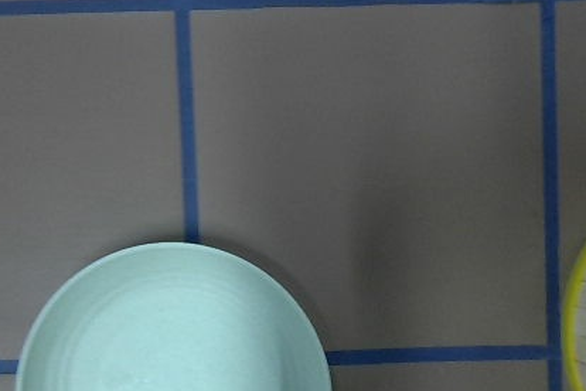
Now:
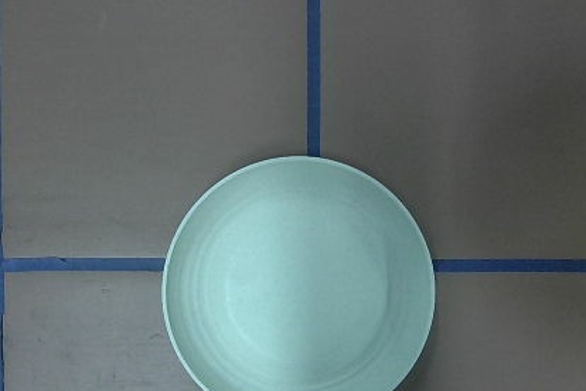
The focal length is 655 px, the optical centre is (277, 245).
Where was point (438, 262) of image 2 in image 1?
[337, 354]
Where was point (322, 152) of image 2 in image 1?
[200, 233]
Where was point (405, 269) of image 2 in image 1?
[299, 365]
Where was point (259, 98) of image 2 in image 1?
[128, 175]
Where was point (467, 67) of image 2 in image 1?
[363, 131]
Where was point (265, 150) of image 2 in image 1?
[137, 234]
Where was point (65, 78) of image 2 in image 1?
out of view
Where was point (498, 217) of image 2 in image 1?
[406, 300]
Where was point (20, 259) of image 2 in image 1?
out of view
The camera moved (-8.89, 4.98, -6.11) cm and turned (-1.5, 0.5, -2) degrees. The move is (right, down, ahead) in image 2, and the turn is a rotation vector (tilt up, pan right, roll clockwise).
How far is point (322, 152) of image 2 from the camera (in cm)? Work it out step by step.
In image 1: (200, 233)
Lens distortion: small
Without the rotation = (200, 233) rotated by (1.5, -0.5, 2) degrees = (195, 213)
Disparity in x = 195 - 322 = -127 px
Pixels from centre = 195 - 277 = -82 px
Depth = (focal length × move right - pixels from centre × move ahead) / disparity = (655 × (-8.89) - (-82) × (-6.11)) / (-127) = (-5822.95 - 501.02) / (-127) = -6323.97 / (-127) = 49.8 cm
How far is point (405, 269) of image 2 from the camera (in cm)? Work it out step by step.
In image 1: (299, 365)
Lens distortion: small
Without the rotation = (299, 365) rotated by (1.5, -0.5, 2) degrees = (289, 348)
Disparity in x = 289 - 405 = -116 px
Pixels from centre = 289 - 277 = 12 px
Depth = (focal length × move right - pixels from centre × move ahead) / disparity = (655 × (-8.89) - 12 × (-6.11)) / (-116) = (-5822.95 - (-73.32)) / (-116) = -5749.63 / (-116) = 49.6 cm
